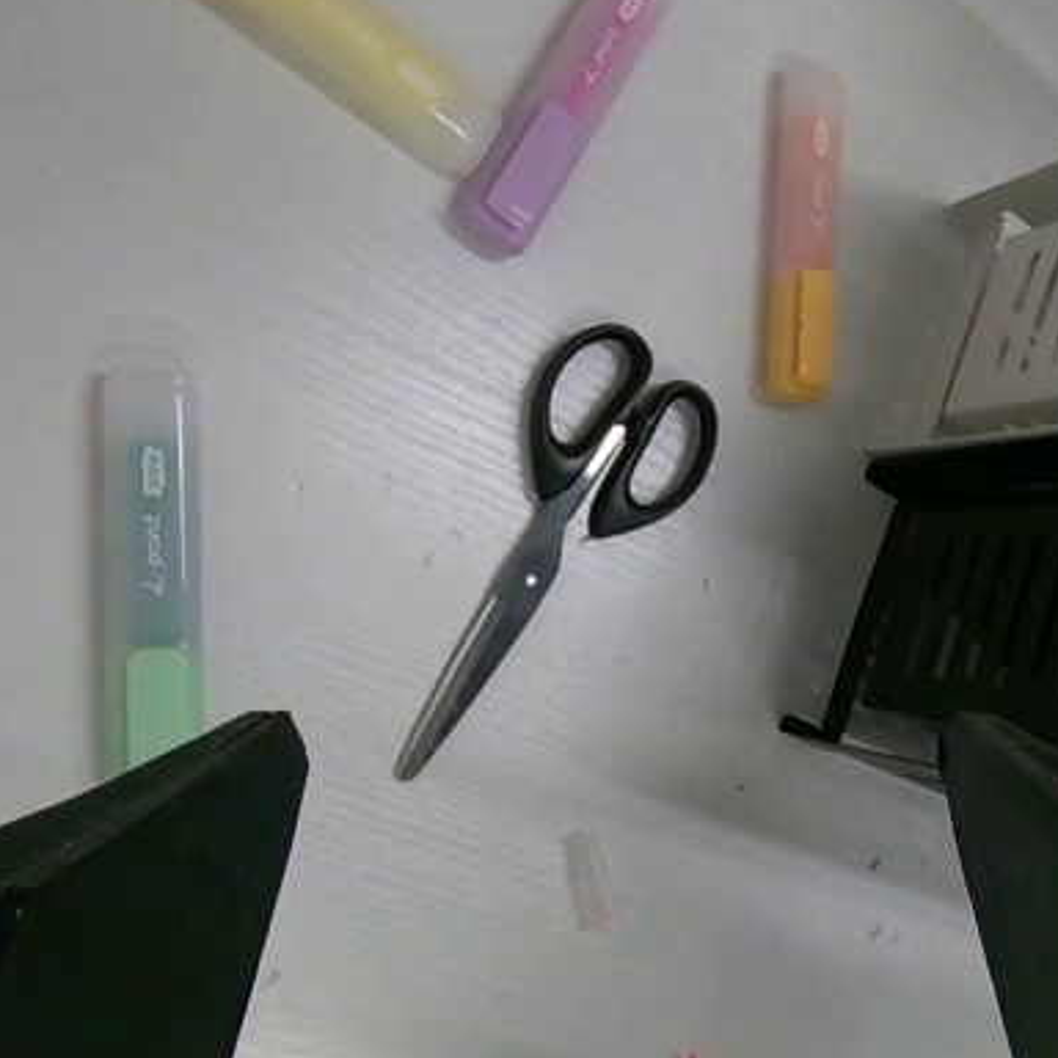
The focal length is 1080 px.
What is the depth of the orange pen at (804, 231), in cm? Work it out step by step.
Actual size: about 11.9 cm
Opposite edges: (797, 404), (812, 62)
Size in the image = sqrt((812 - 797)^2 + (404 - 62)^2) = 342 px
Distance from the camera = focal length * actual size / size in the image = 1080 * 11.9 / 342 = 37.6 cm
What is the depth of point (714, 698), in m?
0.375
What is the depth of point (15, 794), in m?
0.276
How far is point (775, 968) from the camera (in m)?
0.392
